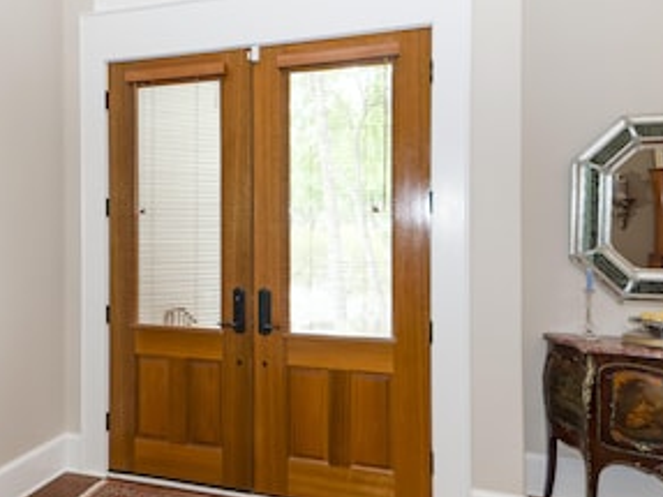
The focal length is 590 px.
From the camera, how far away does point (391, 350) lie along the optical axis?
10.4ft

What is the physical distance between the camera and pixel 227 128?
327cm

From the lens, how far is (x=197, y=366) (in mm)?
3408

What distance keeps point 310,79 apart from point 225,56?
0.51 metres

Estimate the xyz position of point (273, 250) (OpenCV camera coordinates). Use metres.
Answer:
(-0.35, 0.01, 3.25)

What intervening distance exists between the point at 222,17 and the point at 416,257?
1.70 metres

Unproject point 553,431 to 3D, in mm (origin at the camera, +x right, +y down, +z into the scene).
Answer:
(1156, 974, 3468)

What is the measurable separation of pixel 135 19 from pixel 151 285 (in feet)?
5.21

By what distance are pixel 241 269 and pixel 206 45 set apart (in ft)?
4.23

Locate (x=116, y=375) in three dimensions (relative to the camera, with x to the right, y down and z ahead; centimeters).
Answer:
(-134, 77, 351)

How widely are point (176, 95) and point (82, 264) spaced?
3.95 feet

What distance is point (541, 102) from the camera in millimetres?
3523

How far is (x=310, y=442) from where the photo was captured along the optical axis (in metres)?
3.28

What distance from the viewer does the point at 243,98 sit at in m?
3.23

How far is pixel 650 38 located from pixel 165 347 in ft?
10.4

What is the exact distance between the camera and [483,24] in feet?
9.72

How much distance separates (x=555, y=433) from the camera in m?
3.44

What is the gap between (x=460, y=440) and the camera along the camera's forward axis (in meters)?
3.09
